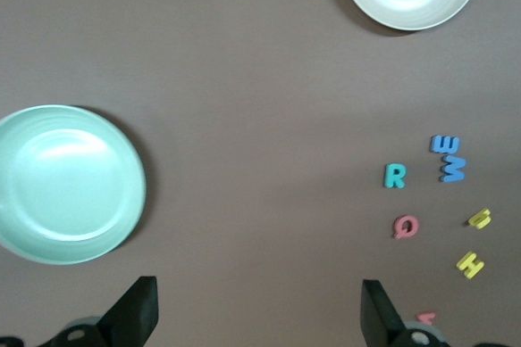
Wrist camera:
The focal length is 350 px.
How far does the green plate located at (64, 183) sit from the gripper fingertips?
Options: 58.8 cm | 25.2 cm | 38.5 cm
38.5 cm
